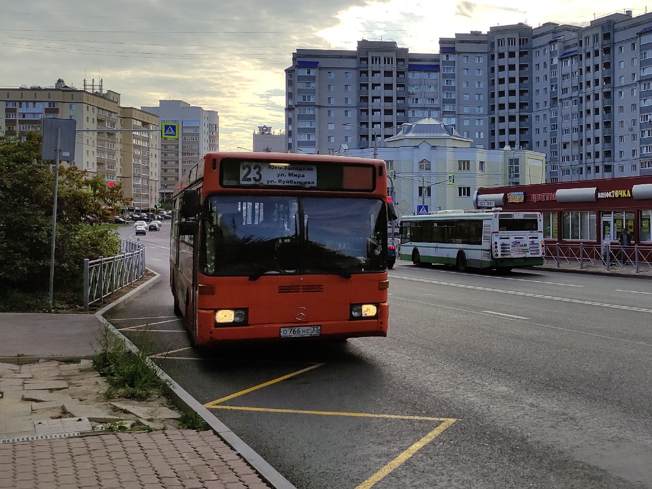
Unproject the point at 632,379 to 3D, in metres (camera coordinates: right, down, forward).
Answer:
(3.47, 1.53, 7.89)

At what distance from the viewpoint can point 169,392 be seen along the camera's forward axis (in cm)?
705

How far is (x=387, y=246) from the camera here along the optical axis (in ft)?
30.2

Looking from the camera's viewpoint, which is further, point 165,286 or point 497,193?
point 497,193

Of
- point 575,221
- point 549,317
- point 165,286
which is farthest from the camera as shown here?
point 575,221

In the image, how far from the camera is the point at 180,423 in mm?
5996

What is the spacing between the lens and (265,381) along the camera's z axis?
317 inches

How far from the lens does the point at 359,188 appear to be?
917cm

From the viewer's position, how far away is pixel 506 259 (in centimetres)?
2841

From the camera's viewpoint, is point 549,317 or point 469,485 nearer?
point 469,485

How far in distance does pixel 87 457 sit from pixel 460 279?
2129 centimetres

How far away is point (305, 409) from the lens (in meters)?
6.73

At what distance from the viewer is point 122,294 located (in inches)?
706

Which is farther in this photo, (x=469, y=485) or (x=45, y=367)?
(x=45, y=367)

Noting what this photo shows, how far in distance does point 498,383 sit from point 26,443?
16.1 ft

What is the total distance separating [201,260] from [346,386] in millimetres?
2358

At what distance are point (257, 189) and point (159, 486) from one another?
4869mm

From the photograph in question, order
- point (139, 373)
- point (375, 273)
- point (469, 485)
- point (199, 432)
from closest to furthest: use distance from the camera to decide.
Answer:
point (469, 485), point (199, 432), point (139, 373), point (375, 273)

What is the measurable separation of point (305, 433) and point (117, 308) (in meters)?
10.6

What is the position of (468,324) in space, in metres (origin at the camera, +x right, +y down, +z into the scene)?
(2.64, 1.48, 12.93)

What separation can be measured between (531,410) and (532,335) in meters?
5.01

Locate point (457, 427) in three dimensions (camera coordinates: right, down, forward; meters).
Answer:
(1.14, 1.59, 6.04)

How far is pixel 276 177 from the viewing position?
8867 millimetres
